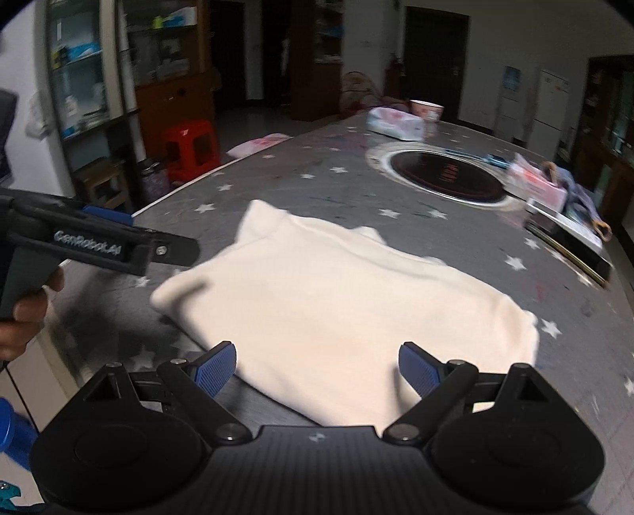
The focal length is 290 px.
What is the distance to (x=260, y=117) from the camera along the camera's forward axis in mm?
3656

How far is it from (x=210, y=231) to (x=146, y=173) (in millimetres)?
1473

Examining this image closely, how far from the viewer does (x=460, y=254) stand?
0.957 ft

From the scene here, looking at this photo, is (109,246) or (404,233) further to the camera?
(404,233)

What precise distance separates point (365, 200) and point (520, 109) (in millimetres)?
4744

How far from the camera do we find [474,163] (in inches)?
21.62

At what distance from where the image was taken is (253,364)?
173 mm

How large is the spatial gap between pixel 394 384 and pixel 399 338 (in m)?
0.033

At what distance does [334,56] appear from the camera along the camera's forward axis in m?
3.281

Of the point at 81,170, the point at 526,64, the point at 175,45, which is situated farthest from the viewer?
the point at 526,64

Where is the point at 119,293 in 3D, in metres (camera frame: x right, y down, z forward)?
(-0.190, 0.019, 0.237)

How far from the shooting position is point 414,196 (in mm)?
389

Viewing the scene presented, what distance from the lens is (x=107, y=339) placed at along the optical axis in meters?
0.197

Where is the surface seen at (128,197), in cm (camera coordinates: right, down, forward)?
(-102.2, -41.8, 133.2)

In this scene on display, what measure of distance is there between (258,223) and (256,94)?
4.989 m

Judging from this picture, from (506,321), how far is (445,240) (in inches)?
5.80

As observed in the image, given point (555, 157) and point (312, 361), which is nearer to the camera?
point (312, 361)

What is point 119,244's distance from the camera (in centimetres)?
12.6

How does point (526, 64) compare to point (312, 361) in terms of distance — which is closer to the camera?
point (312, 361)

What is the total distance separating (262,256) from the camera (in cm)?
23.4

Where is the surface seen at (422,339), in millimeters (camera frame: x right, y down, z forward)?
(71, 44, 185)

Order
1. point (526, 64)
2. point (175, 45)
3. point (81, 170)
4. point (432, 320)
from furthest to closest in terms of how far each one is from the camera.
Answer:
point (526, 64), point (175, 45), point (81, 170), point (432, 320)

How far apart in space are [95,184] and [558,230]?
1712 mm
